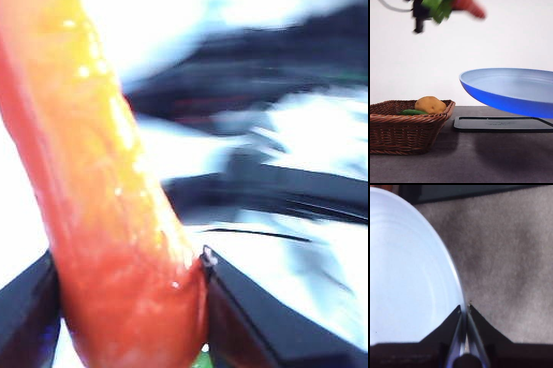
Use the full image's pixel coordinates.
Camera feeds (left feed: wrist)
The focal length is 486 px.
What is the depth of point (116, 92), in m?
0.123
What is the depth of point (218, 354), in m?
0.118
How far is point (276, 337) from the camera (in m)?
0.085
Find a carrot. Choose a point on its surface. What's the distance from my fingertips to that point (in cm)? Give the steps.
Where the fingertips would meet: pixel (131, 261), depth ≈ 13.3 cm
Carrot: pixel (70, 151), depth ≈ 11.4 cm
Forward = object depth - fingertip depth = 11.4 - 13.3 = -1.9 cm
Right of the fingertips ≈ -1.4 cm
Down from the fingertips ≈ -2.9 cm
Distance = √(forward² + right² + down²) = √((-1.9)² + (-1.4)² + (-2.9)²) = 3.7 cm
